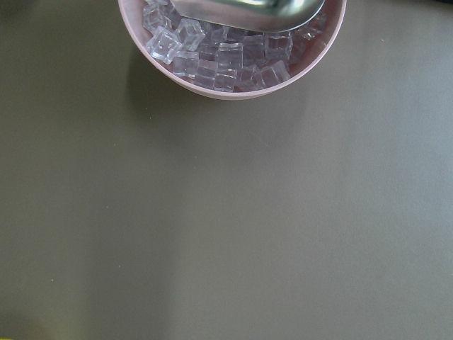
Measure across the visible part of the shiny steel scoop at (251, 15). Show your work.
Real size ≈ 12.2 cm
Endpoints: (183, 15), (314, 15)
Size in the image = 314 - 183 = 131 px
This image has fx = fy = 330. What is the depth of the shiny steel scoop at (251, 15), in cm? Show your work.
Depth = focal length * real size / size in the image = 330 * 12.2 / 131 = 30.7 cm
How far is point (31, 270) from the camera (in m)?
0.347
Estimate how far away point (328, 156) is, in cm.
37.5
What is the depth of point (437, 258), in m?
0.372
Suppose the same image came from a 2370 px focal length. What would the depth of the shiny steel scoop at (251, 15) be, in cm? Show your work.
Depth = focal length * real size / size in the image = 2370 * 12.2 / 131 = 220.7 cm
